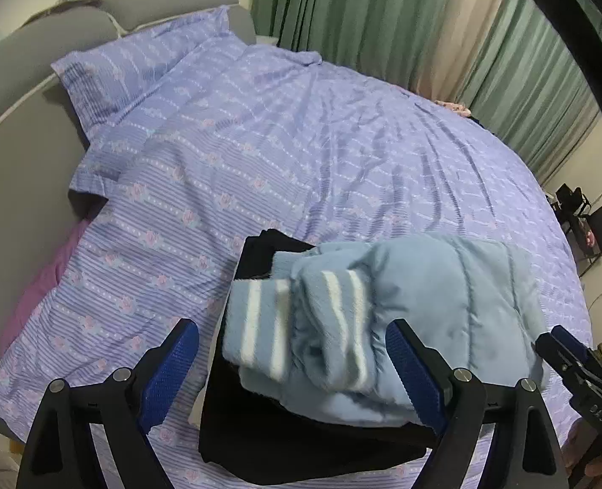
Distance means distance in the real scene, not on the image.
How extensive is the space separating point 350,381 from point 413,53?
7.345 ft

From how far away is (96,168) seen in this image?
0.349m

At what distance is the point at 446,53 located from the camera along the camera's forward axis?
1.360 m

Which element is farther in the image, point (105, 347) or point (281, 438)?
point (105, 347)

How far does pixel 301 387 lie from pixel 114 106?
0.573m

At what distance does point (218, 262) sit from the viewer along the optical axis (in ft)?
1.229

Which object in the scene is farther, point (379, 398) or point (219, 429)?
point (219, 429)

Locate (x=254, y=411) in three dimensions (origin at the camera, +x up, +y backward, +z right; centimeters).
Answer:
(-16.6, -21.7, -4.5)

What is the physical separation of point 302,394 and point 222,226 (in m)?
0.301

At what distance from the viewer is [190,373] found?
292 millimetres

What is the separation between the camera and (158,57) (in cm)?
43.6

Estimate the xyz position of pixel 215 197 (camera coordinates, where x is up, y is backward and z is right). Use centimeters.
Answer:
(7.1, -37.3, -12.8)

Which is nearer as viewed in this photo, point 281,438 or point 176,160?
point 281,438

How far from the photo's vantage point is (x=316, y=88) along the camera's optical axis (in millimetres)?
731

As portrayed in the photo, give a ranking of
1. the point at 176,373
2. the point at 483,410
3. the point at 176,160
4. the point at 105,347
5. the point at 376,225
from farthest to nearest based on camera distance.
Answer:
the point at 376,225 → the point at 176,160 → the point at 105,347 → the point at 176,373 → the point at 483,410

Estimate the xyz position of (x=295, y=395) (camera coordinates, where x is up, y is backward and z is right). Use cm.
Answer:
(-8.4, -12.8, -0.2)

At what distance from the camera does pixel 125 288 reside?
1.001ft

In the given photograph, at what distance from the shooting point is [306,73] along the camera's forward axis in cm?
73.5

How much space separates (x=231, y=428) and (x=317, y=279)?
19.4 centimetres

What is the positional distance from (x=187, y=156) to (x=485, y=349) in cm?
41.8

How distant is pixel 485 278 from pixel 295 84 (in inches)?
26.75

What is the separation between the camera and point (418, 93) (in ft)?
5.735

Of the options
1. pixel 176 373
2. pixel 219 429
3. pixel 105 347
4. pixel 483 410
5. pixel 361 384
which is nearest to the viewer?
pixel 483 410
